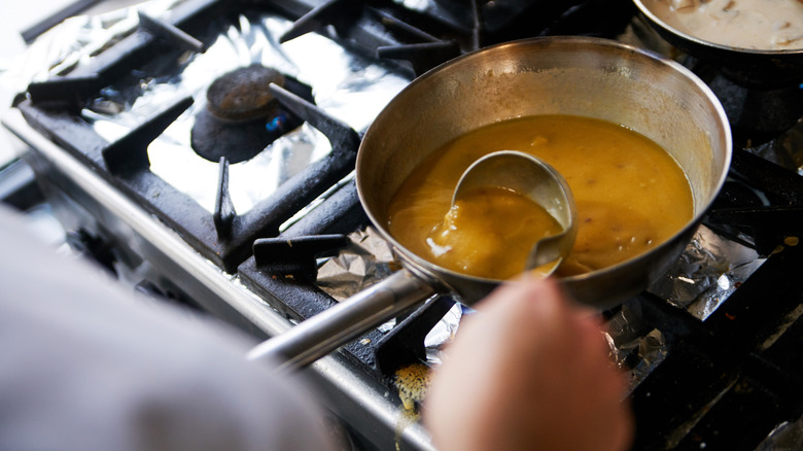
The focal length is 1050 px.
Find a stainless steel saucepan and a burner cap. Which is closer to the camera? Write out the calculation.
Stainless steel saucepan: pixel (502, 99), depth: about 74.1 cm
Burner cap: pixel (244, 114), depth: about 85.8 cm
Comparison: 74.1 < 85.8
Closer to the camera: stainless steel saucepan
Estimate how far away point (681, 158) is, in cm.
69.1
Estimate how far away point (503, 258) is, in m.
0.629
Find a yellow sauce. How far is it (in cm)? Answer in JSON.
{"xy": [503, 222], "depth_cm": 65.6}
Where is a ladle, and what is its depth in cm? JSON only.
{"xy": [532, 188], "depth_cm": 66.0}
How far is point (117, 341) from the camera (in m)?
0.407
